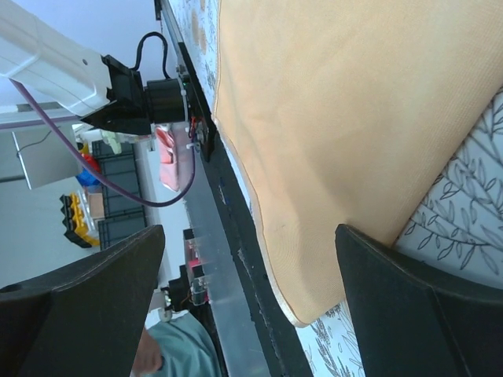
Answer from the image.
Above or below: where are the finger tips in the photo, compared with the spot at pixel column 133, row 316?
above
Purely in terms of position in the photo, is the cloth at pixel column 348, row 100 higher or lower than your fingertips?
higher
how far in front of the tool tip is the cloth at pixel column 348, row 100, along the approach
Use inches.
roughly 1.2 in
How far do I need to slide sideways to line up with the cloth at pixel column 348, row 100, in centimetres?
right by 4.2 cm
